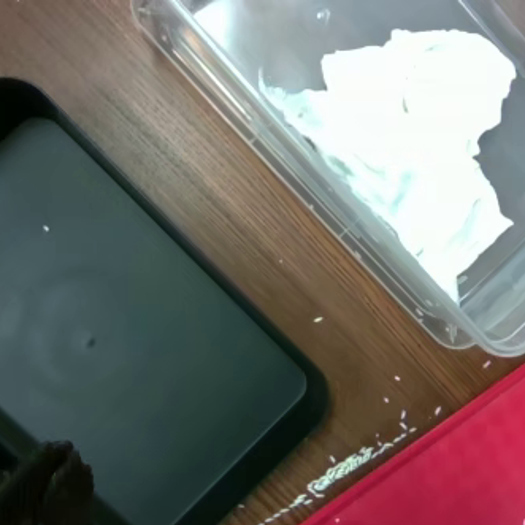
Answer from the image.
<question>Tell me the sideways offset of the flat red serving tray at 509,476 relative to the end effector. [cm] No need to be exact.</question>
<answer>right 12 centimetres</answer>
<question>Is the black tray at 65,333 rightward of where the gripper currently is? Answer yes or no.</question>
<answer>no</answer>
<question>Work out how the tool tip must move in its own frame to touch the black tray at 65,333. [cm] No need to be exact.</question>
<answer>left 17 centimetres / down 10 centimetres / forward 20 centimetres</answer>
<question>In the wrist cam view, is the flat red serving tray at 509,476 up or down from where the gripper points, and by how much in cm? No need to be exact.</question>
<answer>down 21 centimetres</answer>
